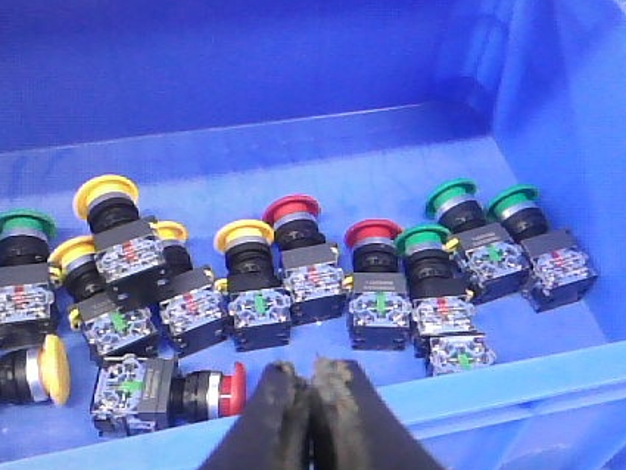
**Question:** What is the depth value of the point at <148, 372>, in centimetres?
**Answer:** 38 centimetres

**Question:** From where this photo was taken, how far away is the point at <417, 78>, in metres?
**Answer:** 0.55 metres

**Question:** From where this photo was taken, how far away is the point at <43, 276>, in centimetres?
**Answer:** 42 centimetres

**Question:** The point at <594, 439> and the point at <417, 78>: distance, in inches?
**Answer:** 12 inches

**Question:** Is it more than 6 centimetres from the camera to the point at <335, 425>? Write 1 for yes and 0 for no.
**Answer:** 1

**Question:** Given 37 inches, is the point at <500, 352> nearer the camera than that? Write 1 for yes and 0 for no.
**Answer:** 1

